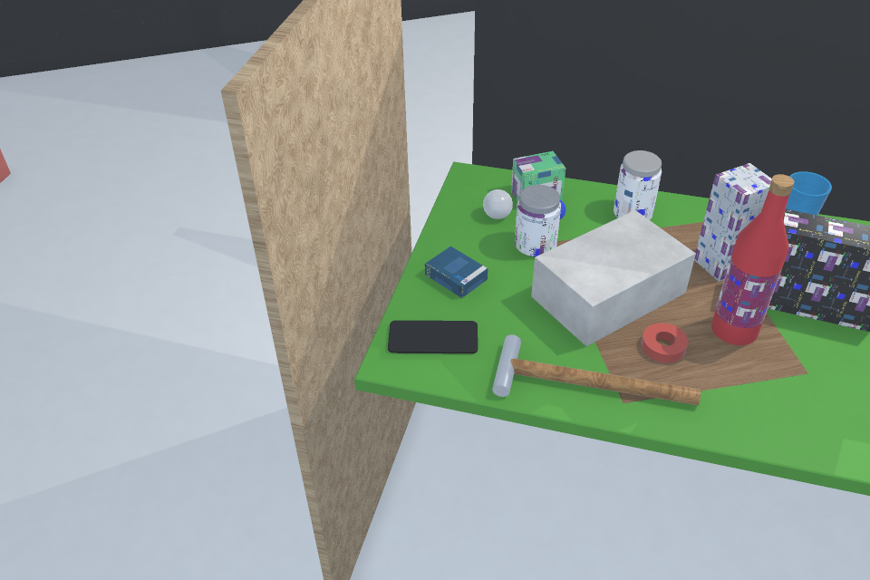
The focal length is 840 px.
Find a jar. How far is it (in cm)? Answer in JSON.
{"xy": [537, 219], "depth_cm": 147.2}
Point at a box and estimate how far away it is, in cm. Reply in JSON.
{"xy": [611, 276], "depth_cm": 135.8}
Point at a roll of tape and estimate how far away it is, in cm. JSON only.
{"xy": [662, 350], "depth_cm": 133.6}
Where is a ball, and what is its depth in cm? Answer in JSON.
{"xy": [497, 204], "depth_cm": 158.2}
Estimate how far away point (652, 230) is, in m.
1.443
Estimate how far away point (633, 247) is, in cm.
141.0
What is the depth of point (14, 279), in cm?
274.4
